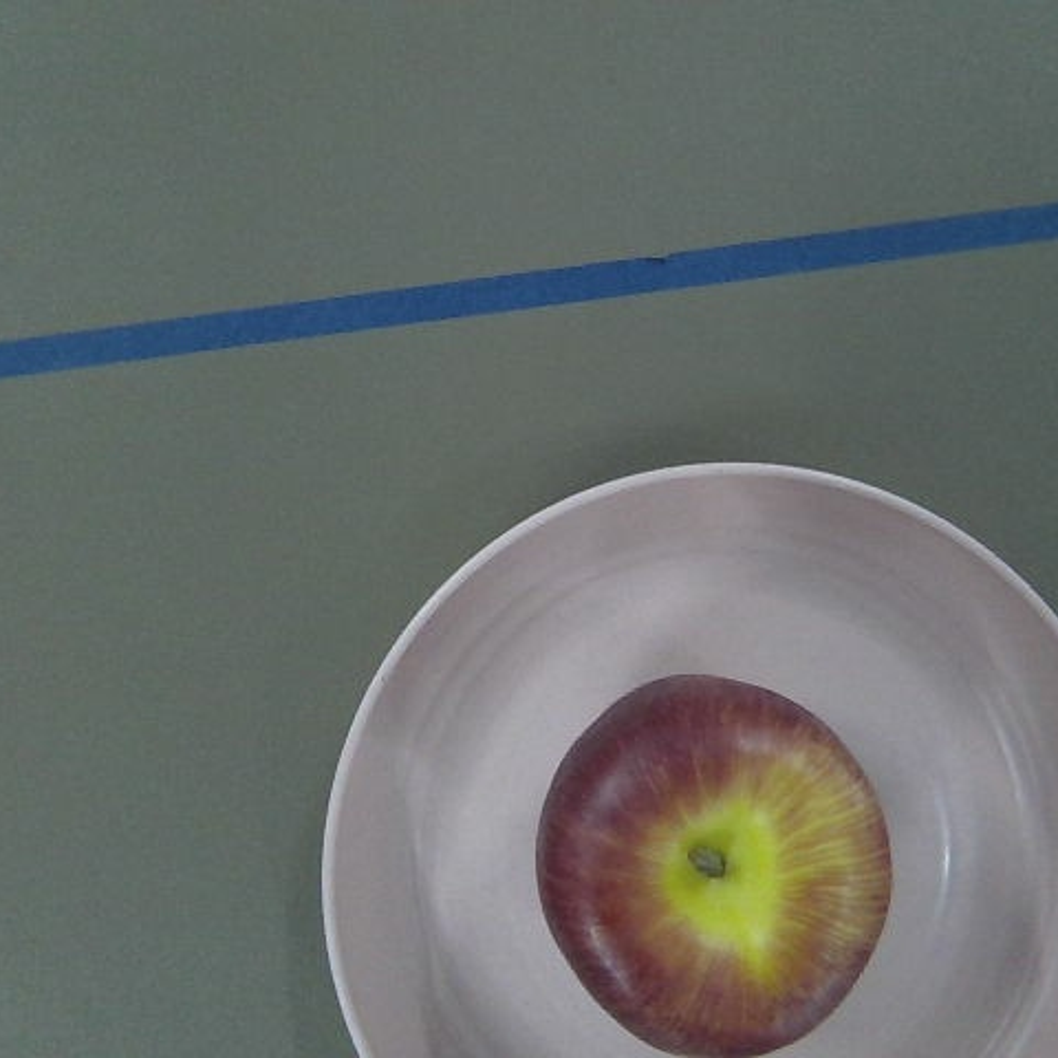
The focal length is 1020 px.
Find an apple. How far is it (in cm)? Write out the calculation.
Position in the image: (717, 847)
Edges: (581, 733), (843, 995)
Apparent size = √((843 - 581)² + (995 - 733)²) = 371 px
Real size ≈ 7.6 cm
Depth = focal length × real size / apparent size = 1020 × 7.6 / 371 = 20.9 cm
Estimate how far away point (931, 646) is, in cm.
26.7
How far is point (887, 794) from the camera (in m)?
0.270
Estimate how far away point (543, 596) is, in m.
0.265
